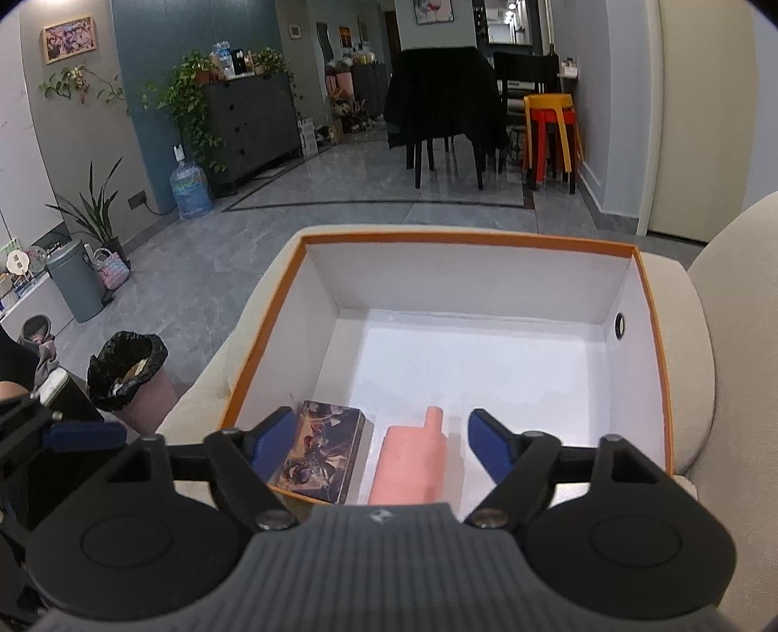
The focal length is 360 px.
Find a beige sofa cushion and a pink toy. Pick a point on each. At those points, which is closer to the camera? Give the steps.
Beige sofa cushion: at (676, 301), depth ~ 30.4 cm
Pink toy: at (412, 462), depth ~ 23.7 cm
Depths: 23.7 < 30.4
Closer to the camera: pink toy
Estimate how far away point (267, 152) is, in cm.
272.4
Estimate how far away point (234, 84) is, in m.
2.186
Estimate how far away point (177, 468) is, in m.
0.075
